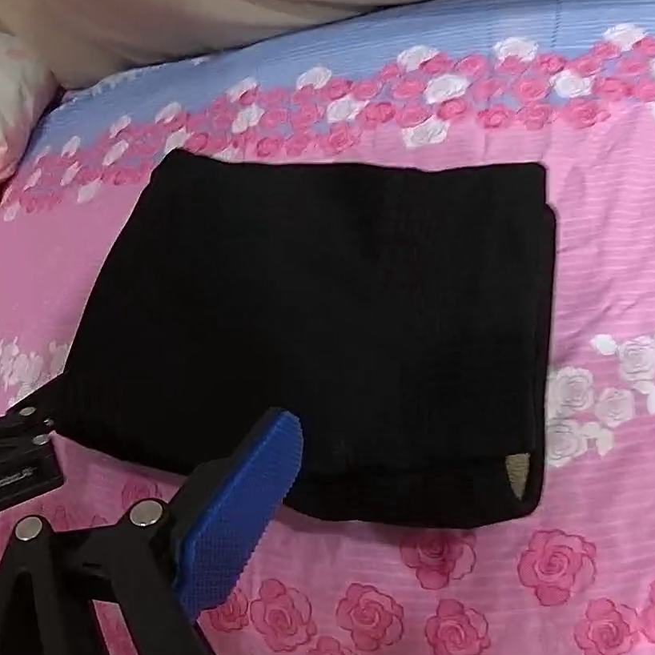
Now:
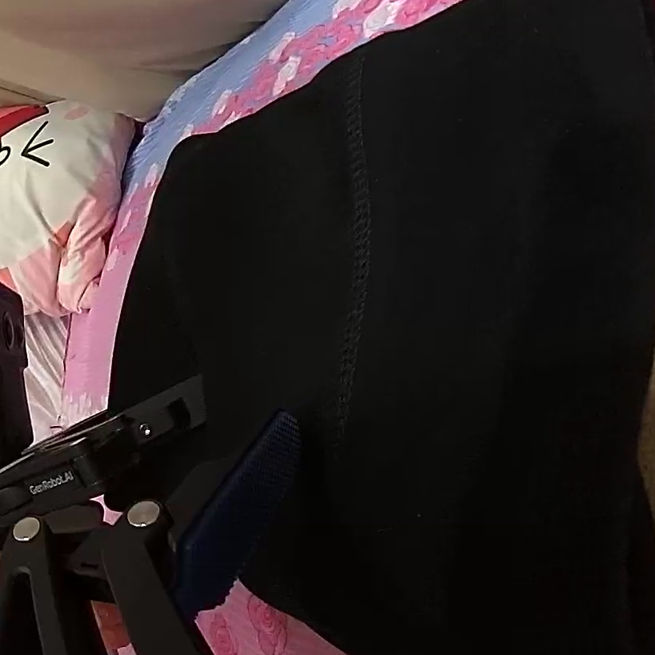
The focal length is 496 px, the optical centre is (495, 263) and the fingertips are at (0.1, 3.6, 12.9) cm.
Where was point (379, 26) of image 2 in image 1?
[342, 118]
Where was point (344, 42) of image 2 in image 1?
[308, 116]
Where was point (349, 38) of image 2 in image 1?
[312, 114]
